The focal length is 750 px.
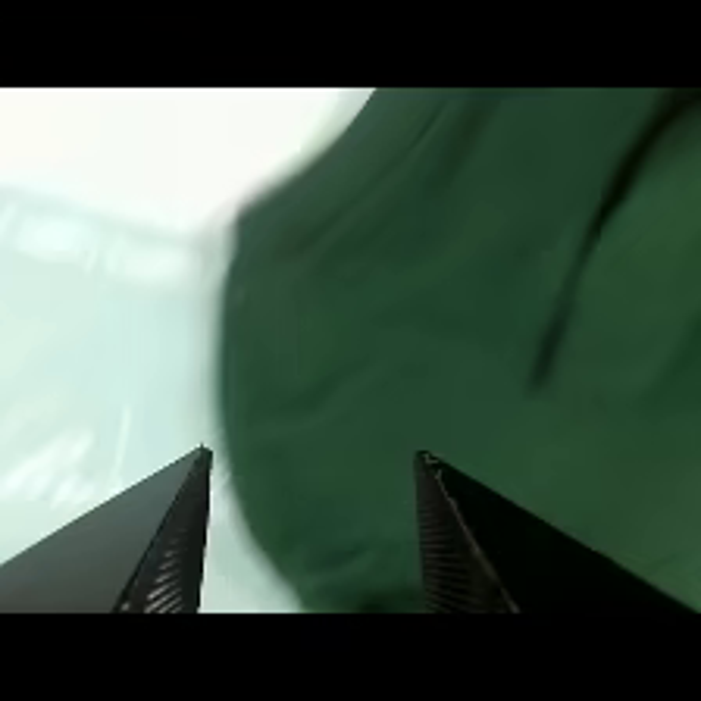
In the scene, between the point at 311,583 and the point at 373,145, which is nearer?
the point at 373,145

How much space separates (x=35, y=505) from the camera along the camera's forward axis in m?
0.33

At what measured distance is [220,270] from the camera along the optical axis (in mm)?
274

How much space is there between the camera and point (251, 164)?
251mm

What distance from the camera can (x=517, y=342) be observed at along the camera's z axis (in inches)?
12.42

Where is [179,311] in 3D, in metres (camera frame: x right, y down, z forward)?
(-0.055, -0.019, 0.281)

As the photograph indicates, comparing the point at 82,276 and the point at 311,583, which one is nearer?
the point at 82,276

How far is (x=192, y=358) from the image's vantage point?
29.4 cm

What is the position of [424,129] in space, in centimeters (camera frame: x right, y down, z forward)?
(3.3, -7.8, 25.3)

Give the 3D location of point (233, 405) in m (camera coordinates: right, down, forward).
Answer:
(-0.039, 0.018, 0.311)

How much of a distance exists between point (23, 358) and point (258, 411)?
94 millimetres

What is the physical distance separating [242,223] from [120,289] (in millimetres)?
51

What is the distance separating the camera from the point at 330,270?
282 mm

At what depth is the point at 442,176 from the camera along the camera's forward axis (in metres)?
0.27

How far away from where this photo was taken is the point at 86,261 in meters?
0.26

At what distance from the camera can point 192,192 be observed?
254 millimetres

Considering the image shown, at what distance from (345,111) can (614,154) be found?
4.00 inches

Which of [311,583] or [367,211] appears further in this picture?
[311,583]

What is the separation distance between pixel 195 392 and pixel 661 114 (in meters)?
0.20

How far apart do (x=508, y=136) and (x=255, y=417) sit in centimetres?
14.9

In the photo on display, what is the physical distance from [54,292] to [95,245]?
0.03 m
